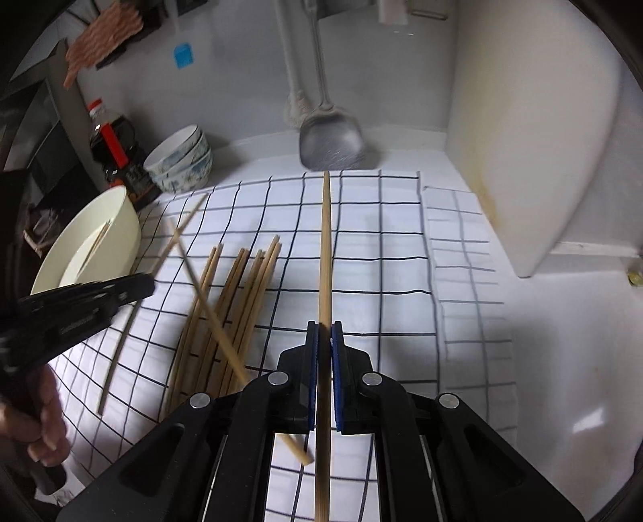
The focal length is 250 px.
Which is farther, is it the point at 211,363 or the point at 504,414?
the point at 211,363

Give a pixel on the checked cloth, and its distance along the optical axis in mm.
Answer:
(382, 261), 236 mm

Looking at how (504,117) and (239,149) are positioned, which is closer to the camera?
(504,117)

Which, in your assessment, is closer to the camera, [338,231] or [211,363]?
[211,363]

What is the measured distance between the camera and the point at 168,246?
0.30 m

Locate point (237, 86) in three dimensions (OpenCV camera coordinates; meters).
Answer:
(-0.142, -0.312, 0.306)

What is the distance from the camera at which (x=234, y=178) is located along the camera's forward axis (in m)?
0.39

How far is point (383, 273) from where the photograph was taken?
8.97 inches

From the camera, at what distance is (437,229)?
9.87 inches

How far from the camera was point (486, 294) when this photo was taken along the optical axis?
20.1 centimetres

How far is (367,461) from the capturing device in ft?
0.45

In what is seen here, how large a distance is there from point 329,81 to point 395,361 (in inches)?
15.17

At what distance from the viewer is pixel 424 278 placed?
0.22m

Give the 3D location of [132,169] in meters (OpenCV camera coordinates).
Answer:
(-0.363, -0.198, 0.333)

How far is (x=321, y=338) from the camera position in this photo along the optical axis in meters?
0.11

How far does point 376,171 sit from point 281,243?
14.5 cm

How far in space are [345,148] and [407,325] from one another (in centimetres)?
24.2

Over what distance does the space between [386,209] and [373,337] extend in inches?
5.96
